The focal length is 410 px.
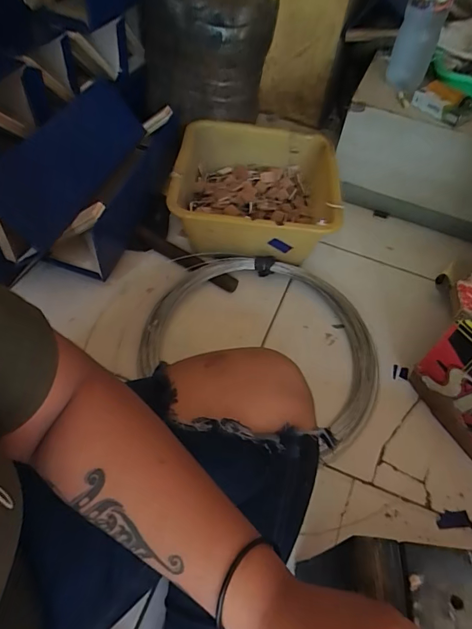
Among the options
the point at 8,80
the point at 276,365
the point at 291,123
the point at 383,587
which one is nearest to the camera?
the point at 383,587

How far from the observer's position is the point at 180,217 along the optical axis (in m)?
0.601

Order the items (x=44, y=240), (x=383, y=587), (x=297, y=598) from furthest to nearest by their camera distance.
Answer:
1. (x=44, y=240)
2. (x=383, y=587)
3. (x=297, y=598)

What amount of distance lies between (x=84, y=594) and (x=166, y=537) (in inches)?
5.88

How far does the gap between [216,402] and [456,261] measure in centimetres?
63.1

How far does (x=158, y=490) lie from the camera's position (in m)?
0.257

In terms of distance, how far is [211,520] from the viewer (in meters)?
0.257

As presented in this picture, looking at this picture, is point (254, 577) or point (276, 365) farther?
point (276, 365)

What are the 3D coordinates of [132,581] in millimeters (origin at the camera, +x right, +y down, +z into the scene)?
(-89, 229, 348)

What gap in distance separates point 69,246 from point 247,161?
37.9 cm

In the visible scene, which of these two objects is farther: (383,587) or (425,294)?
(425,294)

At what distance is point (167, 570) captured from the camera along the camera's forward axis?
0.818ft

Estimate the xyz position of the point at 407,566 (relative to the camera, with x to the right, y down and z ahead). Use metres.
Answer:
(0.119, 0.174, 0.281)

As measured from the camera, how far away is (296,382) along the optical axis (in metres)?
0.426

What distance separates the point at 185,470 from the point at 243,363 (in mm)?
169

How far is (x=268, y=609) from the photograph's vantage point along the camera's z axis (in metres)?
0.235

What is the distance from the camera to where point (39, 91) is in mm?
630

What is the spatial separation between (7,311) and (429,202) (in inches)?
30.32

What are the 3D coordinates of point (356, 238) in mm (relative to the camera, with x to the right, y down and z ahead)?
(235, -149, 798)

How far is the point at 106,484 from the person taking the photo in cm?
25.4

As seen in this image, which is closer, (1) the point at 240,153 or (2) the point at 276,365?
(2) the point at 276,365

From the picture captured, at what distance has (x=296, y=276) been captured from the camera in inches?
26.84

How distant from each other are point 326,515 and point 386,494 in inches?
3.31
